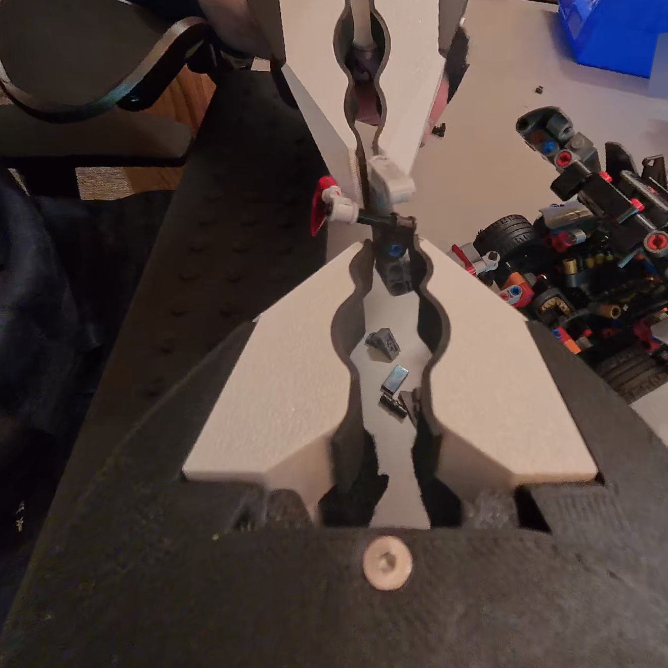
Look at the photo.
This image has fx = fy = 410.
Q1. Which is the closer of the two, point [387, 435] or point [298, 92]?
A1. point [298, 92]

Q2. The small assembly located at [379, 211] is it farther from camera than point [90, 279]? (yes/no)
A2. no

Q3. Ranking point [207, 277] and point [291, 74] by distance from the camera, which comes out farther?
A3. point [207, 277]

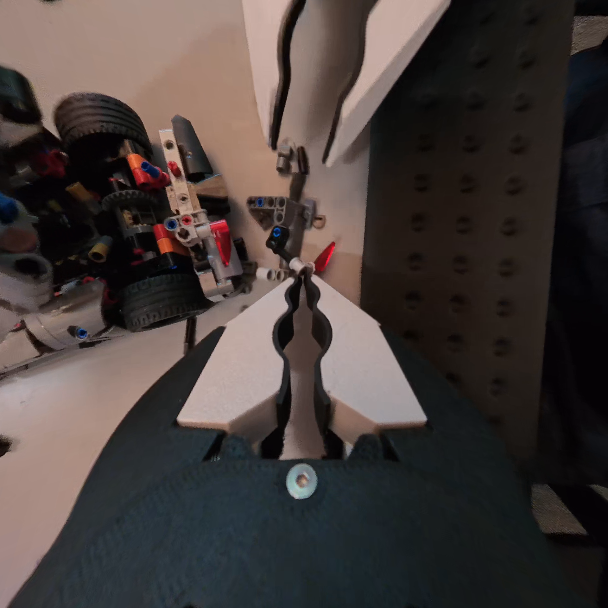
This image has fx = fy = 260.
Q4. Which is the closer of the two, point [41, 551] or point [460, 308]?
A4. point [460, 308]

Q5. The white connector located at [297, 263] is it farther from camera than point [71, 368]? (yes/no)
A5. no

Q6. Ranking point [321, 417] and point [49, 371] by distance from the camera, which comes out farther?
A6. point [49, 371]

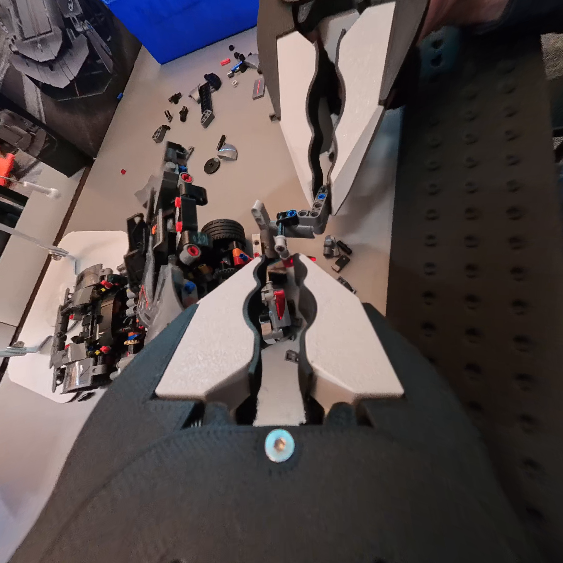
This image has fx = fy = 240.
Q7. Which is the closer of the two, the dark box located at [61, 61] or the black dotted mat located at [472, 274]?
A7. black dotted mat

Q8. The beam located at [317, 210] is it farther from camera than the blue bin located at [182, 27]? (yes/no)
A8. no

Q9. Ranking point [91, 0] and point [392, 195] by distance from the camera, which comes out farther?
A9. point [91, 0]

